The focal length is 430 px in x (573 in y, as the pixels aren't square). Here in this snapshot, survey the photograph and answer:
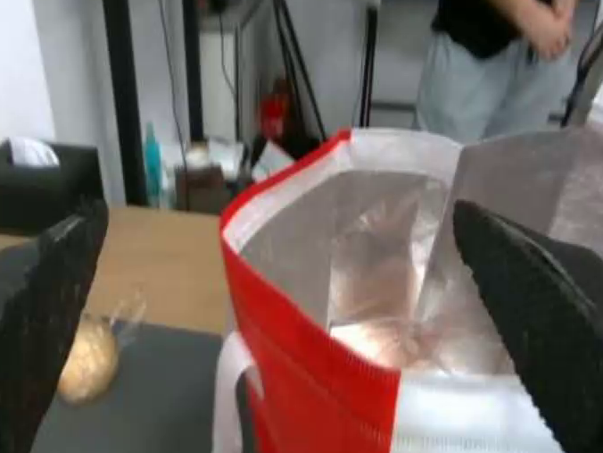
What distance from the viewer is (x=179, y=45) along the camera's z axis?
1338mm

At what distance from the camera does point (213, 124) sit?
193.3 cm

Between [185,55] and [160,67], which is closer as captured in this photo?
[160,67]

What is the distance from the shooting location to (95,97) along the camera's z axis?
3.100ft

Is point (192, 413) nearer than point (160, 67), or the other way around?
point (192, 413)

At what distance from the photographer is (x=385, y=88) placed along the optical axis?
280.9 cm

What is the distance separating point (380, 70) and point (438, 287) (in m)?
2.47

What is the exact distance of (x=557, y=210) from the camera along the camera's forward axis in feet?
1.36

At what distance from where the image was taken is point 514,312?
0.11 metres

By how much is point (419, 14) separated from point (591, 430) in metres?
2.79

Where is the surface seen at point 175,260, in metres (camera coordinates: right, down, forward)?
(-0.218, 0.043, 0.730)

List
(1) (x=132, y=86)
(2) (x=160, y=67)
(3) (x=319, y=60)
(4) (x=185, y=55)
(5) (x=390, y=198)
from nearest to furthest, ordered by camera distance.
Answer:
(5) (x=390, y=198) → (1) (x=132, y=86) → (2) (x=160, y=67) → (4) (x=185, y=55) → (3) (x=319, y=60)

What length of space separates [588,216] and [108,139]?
0.96 metres

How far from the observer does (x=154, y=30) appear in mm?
1127

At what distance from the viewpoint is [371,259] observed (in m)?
0.44

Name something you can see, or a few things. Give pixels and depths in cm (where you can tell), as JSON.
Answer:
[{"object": "black tissue box", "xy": [32, 184], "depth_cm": 69.9}, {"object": "clear-wrapped yellowish ball", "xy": [88, 358]}, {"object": "red-and-white takeout bag", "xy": [359, 313]}]

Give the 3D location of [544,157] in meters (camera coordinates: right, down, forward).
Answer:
(0.207, -0.045, 0.395)

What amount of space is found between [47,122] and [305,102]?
2249 mm
